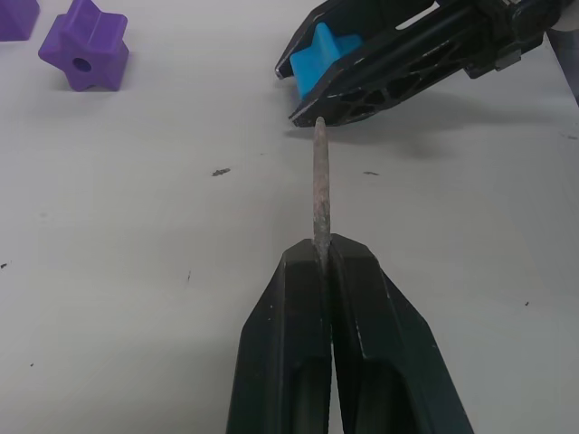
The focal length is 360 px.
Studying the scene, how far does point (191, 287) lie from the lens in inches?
4.68

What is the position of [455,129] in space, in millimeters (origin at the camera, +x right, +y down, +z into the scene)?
(74, -38, 156)

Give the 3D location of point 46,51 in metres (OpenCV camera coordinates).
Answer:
(-0.103, -0.070, 0.151)

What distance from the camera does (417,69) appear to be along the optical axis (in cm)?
12.7

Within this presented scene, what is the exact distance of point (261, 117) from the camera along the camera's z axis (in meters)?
0.16

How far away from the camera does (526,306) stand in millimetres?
116

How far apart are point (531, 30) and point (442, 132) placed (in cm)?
4.7

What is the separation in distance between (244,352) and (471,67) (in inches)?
5.23

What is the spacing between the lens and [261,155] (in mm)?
148

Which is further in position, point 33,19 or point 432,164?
point 33,19

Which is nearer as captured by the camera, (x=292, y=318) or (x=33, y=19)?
(x=292, y=318)

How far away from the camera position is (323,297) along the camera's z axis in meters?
0.07

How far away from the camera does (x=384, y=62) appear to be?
125 mm

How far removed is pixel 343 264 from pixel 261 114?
10.5 centimetres

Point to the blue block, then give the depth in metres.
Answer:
(321,56), 0.150 metres

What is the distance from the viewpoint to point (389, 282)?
0.07 m

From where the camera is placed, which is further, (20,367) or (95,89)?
(95,89)

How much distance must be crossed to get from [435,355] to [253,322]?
0.03 metres
